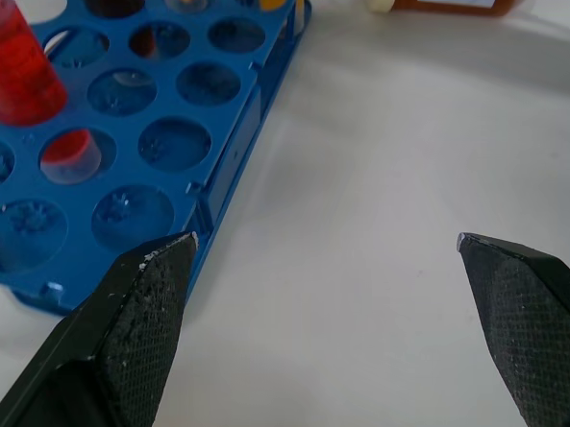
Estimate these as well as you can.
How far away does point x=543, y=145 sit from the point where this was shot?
225 mm.

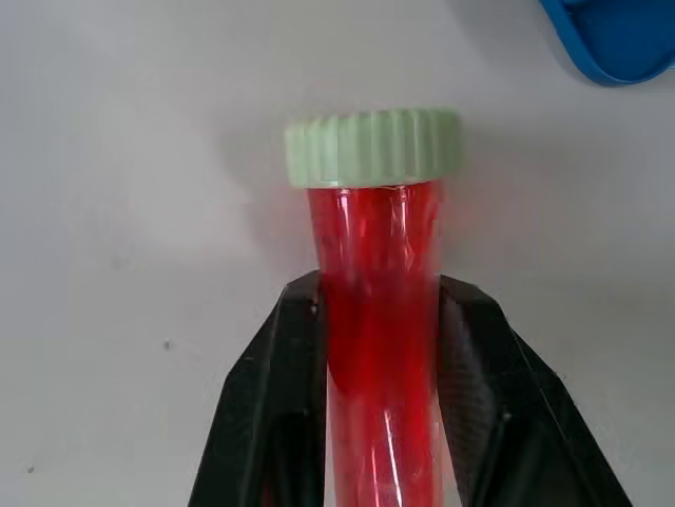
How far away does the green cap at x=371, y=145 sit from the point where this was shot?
72 mm.

